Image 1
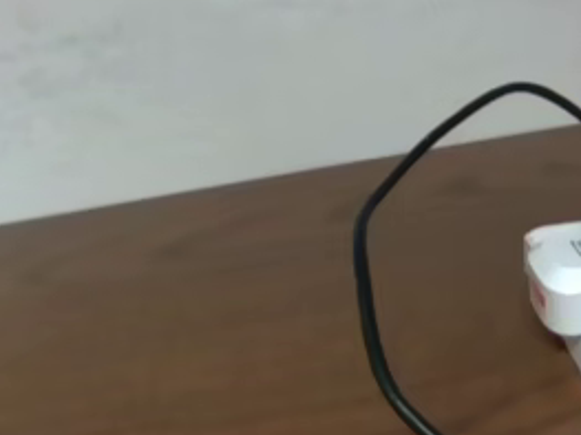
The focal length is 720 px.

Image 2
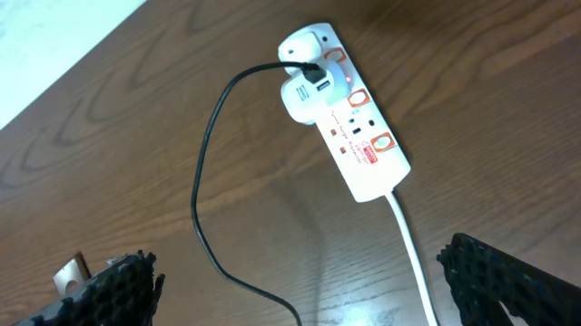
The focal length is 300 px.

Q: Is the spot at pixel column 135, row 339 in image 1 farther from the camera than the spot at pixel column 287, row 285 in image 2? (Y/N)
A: Y
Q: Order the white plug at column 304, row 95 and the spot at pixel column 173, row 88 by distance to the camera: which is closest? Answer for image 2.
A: white plug at column 304, row 95
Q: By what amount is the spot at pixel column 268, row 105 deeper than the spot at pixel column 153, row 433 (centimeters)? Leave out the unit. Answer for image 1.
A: 24.2
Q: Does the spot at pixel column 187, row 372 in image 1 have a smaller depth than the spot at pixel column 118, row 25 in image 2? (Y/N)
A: Y
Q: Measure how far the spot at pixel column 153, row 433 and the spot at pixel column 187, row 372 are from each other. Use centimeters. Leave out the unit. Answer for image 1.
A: 4.8
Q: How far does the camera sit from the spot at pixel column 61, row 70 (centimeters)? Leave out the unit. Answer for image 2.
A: 52.2
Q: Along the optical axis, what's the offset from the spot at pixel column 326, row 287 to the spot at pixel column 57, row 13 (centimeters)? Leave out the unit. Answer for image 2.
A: 7.8
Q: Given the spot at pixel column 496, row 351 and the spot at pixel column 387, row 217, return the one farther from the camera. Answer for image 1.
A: spot at pixel column 387, row 217
